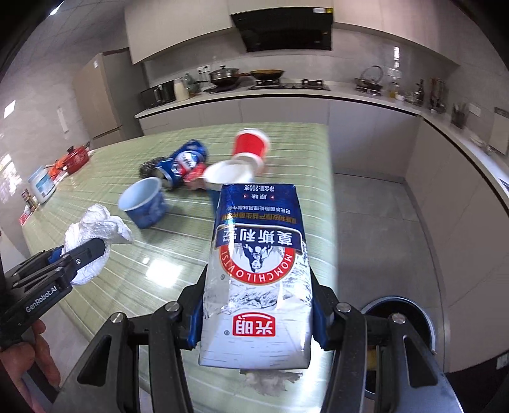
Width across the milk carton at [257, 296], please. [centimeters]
Close to 4.8 centimeters.

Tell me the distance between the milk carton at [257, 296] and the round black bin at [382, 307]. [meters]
Just about 0.422 meters.

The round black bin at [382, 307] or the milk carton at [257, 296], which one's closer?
It's the milk carton.

